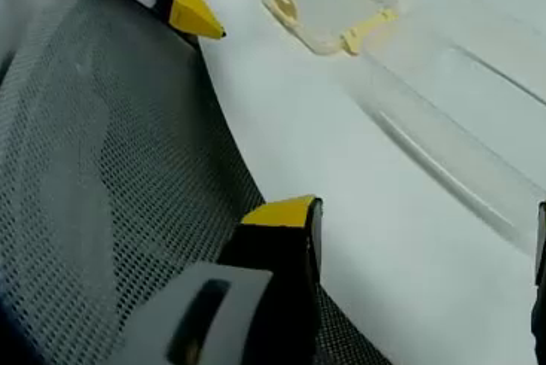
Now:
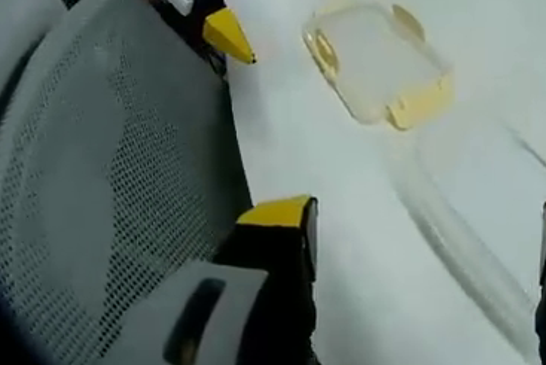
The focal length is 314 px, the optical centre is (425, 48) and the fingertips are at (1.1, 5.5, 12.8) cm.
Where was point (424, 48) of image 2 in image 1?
out of view
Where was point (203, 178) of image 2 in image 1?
[190, 145]
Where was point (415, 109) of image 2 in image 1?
[364, 34]
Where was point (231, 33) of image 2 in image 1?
[199, 8]
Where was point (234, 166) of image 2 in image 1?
[217, 122]
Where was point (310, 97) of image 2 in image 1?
[274, 48]
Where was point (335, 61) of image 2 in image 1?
[293, 10]
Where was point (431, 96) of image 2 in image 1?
[379, 24]
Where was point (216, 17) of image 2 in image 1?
out of view
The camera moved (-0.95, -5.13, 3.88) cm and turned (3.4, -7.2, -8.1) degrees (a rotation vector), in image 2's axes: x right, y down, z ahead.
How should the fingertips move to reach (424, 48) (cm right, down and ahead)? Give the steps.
Same point in image 1: out of view, so can't triangulate
Depth ≈ 33.9 cm
Right of the camera = (x - centre x) * depth / focal length = (424 - 425) * 33.9 / 314 = -0.1 cm
Down from the camera = (y - centre y) * depth / focal length = (48 - 48) * 33.9 / 314 = 0.0 cm
From the fingertips = (right, down, depth) - fingertips = (-0.1, 0.0, 33.9) - (1.1, 5.5, 12.8) = (-1.2, -5.5, 21.1) cm
Would the fingertips close on that exact spot? no
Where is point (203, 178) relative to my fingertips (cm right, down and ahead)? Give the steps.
Same point in image 1: (190, 145)
Lens distortion: too large to triangulate
Depth ≈ 18.6 cm
Right of the camera ≈ -17.5 cm
Down from the camera ≈ 10.2 cm
From the fingertips = (right, down, depth) - fingertips = (-17.5, 10.2, 18.6) - (1.1, 5.5, 12.8) = (-18.6, 4.7, 5.8) cm
Would the fingertips close on that exact spot? no
